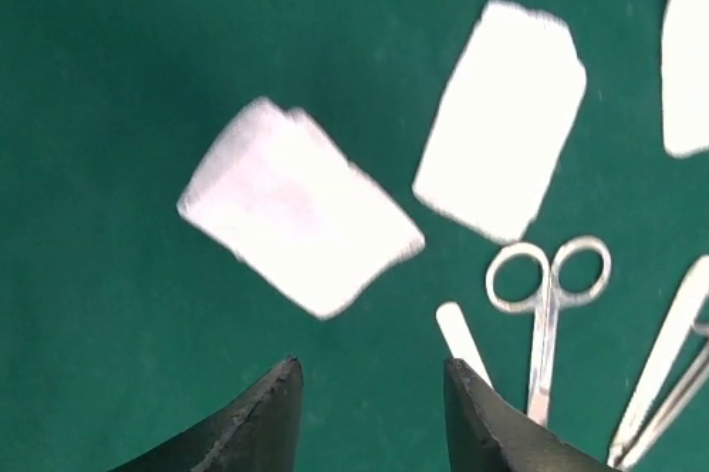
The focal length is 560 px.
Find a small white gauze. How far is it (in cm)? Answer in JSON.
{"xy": [510, 101], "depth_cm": 18.8}
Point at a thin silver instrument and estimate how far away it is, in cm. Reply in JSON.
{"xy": [551, 299], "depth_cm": 22.7}
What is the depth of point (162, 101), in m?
0.165
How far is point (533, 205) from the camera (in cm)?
20.7
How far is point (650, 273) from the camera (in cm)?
23.3
